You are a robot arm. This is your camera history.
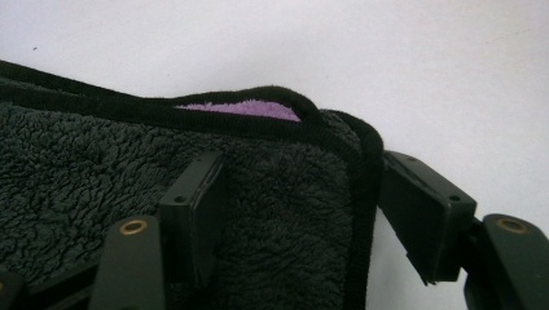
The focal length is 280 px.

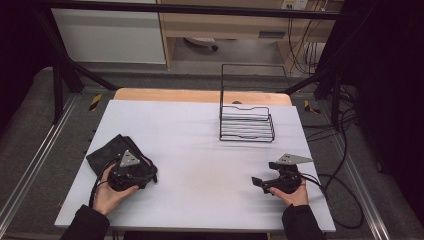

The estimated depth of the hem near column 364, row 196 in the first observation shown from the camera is 89 mm.
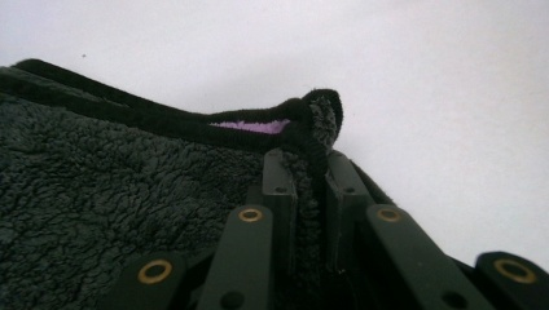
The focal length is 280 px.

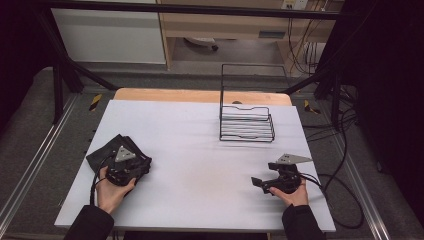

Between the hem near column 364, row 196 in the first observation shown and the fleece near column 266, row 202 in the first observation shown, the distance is 31 mm.
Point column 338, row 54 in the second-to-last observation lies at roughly 177 mm from the camera.
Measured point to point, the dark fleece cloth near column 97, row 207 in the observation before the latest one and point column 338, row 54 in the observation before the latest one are 153 mm apart.
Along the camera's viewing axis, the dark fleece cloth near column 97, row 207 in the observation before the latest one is 93 mm out.
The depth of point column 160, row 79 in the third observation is 166 mm.
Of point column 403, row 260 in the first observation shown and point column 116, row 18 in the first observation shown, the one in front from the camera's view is point column 403, row 260 in the first observation shown.
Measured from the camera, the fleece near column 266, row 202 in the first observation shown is 89 mm away.
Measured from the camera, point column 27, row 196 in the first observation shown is 89 mm away.
